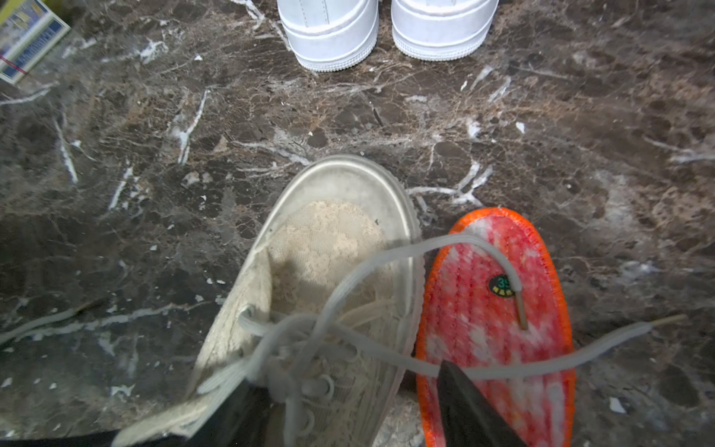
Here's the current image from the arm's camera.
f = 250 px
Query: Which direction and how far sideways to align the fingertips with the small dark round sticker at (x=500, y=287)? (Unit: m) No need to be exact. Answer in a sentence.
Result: The side offset from the fingertips to the small dark round sticker at (x=500, y=287) works out to 0.08 m right.
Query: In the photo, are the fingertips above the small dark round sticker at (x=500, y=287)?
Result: No.
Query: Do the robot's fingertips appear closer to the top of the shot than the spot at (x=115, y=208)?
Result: No.
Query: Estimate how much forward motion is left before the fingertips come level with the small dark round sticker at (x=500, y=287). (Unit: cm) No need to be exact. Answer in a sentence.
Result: The gripper's remaining advance to be level with the small dark round sticker at (x=500, y=287) is 5 cm.
